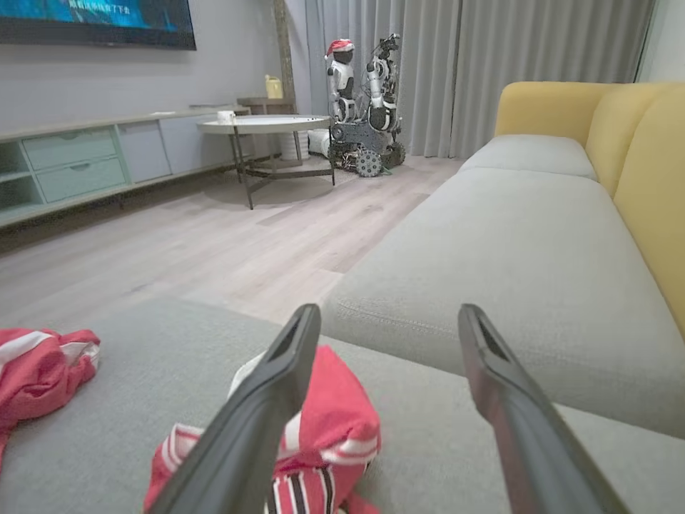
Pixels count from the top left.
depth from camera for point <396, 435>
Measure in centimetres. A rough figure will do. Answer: ~29 centimetres
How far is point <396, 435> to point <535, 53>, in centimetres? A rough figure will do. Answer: ~348 centimetres
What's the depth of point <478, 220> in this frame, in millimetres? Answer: ~819 millimetres
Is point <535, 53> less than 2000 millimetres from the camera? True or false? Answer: false
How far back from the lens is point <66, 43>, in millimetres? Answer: ~2012 millimetres
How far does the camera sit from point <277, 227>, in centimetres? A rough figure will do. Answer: ~188 centimetres
